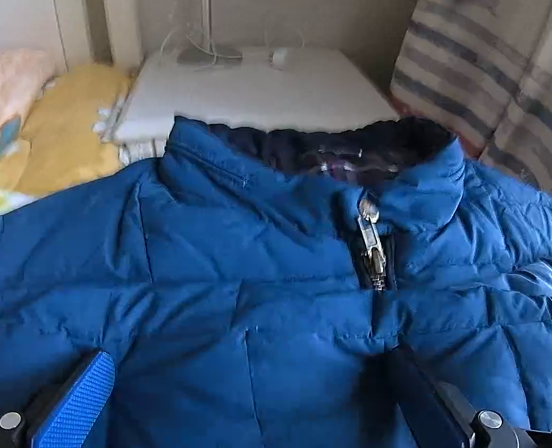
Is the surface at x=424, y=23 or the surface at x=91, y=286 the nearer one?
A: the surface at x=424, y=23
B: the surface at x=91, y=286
B

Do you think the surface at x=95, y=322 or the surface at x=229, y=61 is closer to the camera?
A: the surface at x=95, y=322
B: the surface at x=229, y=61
A

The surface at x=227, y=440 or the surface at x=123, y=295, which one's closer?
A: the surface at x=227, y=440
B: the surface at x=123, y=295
A

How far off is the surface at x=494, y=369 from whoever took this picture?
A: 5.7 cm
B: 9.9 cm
B

